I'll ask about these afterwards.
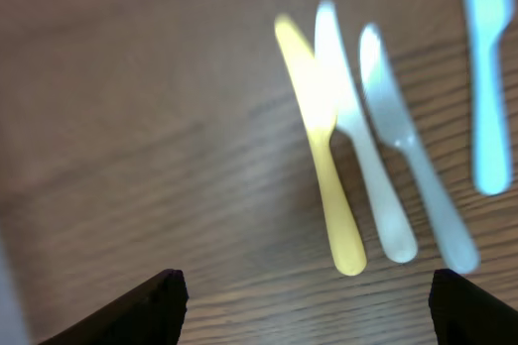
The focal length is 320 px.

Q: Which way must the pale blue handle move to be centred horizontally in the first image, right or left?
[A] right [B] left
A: [B]
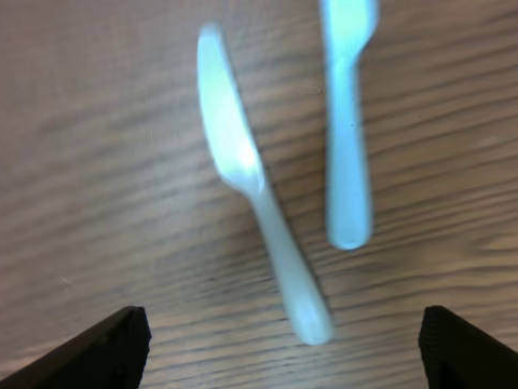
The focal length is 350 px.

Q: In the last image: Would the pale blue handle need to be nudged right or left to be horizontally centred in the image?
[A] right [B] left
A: [B]
